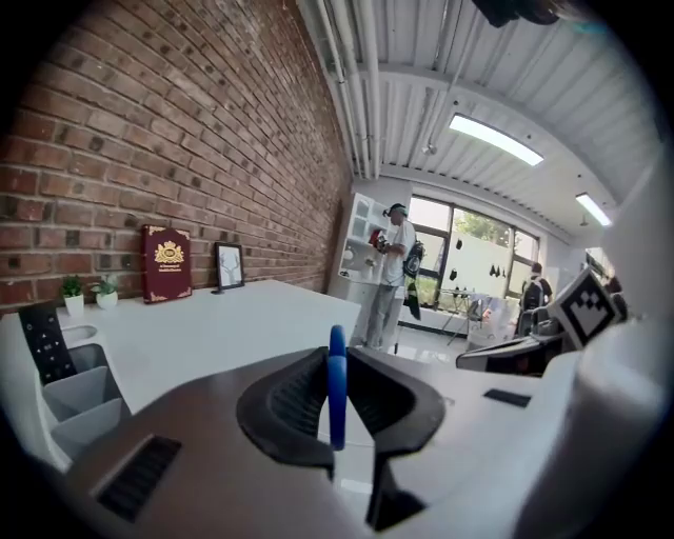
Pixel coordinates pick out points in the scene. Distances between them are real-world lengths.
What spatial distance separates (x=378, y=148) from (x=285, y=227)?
1827 millimetres

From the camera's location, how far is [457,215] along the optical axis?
281.2 cm

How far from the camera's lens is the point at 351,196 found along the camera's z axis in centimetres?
226.6

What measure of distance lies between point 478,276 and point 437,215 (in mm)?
1591

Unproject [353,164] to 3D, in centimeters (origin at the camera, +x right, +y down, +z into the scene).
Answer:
(29.8, -186.4, 251.5)

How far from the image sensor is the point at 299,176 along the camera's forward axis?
1.109 meters

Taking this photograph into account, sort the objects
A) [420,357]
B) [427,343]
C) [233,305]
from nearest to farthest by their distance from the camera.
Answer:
[233,305]
[420,357]
[427,343]

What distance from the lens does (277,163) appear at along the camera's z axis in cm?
83.2

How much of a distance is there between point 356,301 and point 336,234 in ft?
3.878

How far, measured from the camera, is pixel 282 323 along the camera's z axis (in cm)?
48.0

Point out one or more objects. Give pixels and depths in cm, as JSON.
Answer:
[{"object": "scissors", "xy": [335, 391], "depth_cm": 6.9}]

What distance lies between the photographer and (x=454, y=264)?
285.6 centimetres

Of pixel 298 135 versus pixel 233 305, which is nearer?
pixel 233 305

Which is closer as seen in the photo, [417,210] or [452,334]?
[452,334]

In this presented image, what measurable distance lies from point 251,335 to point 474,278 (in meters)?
3.953

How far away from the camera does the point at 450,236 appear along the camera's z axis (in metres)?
2.817

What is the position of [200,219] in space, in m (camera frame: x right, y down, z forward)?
(-0.528, -0.196, 0.494)

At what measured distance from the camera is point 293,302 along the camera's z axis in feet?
2.302
